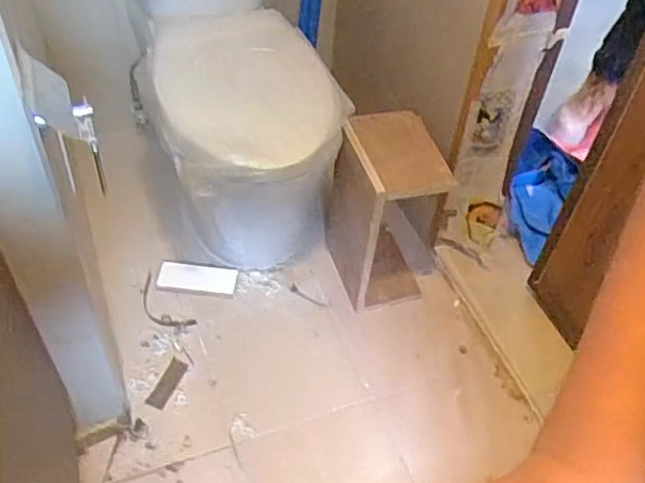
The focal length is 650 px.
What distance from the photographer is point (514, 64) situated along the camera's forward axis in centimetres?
125.4

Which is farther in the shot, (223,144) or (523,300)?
(523,300)

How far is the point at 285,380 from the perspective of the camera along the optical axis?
55.29 inches

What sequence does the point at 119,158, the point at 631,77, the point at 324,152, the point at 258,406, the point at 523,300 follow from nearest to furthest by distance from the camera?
the point at 631,77
the point at 324,152
the point at 258,406
the point at 523,300
the point at 119,158

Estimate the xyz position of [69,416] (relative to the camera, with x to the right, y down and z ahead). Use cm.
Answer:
(-48.9, 33.8, 126.4)

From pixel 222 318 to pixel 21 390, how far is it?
1.479 feet

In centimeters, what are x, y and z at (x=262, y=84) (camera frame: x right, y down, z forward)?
(-12.3, -31.8, 133.0)

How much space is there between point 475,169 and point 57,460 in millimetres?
1024

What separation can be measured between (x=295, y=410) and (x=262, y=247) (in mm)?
402

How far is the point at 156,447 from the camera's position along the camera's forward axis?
1278 mm

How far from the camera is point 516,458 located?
1.307 meters

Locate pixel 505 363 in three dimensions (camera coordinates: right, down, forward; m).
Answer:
(0.406, 0.271, 1.449)

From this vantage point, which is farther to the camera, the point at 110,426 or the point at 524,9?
the point at 110,426

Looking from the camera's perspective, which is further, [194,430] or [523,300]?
[523,300]

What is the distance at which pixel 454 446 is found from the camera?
52.27 inches

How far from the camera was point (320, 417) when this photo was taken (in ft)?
4.425

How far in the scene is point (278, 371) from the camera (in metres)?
1.419

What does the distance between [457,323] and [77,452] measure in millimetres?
852

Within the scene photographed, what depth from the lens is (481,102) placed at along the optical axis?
130.7cm

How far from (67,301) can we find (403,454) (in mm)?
714

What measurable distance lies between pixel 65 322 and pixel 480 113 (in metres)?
0.877

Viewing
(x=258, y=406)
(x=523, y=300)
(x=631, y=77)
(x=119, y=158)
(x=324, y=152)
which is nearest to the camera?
(x=631, y=77)

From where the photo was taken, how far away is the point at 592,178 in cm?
121.3
